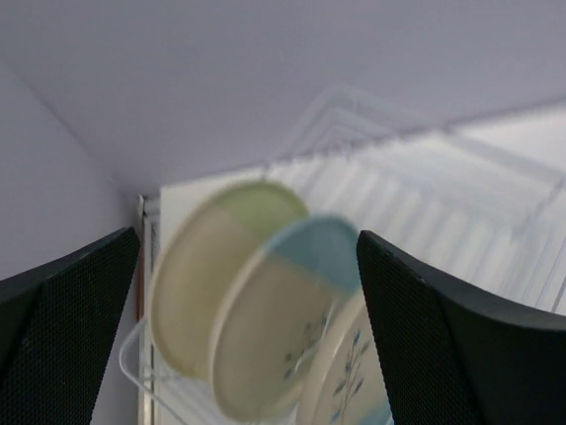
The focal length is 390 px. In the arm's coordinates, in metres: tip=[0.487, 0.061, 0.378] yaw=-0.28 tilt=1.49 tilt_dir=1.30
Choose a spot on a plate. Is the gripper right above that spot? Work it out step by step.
Plate: at (199, 264)
Spot straight below the gripper: (295, 369)
Offset right in the picture ≈ -0.079 m
Offset up in the picture ≈ 0.075 m
Picture right, in the arm's axes = (cos(yaw), sin(yaw)) = (cos(-0.28), sin(-0.28)) = (0.961, -0.276)
Picture up, in the arm's axes = (-sin(yaw), cos(yaw)) = (0.276, 0.961)
Move = offset right × picture right + offset up × picture up = -0.079 × (0.961, -0.276) + 0.075 × (0.276, 0.961) = (-0.055, 0.094) m
New position = tip + move = (0.487, 0.061) + (-0.055, 0.094) = (0.432, 0.155) m
Length of the move = √((-0.055)² + 0.094²) = 0.109 m
Lined up (within 0.02 m)? 0.109 ≥ 0.02, so no
